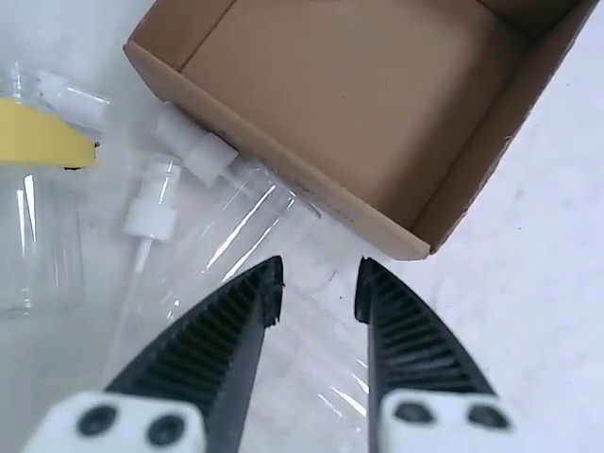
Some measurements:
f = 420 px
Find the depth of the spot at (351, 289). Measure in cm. Around 22.5 centimeters.
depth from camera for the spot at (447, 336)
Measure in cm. Around 9.9 centimeters.
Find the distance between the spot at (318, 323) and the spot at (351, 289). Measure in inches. Around 1.0 inches.
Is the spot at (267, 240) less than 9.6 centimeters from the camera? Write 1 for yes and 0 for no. 0
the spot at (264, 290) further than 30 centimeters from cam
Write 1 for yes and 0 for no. 0
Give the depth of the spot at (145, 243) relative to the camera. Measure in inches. Around 8.7 inches.
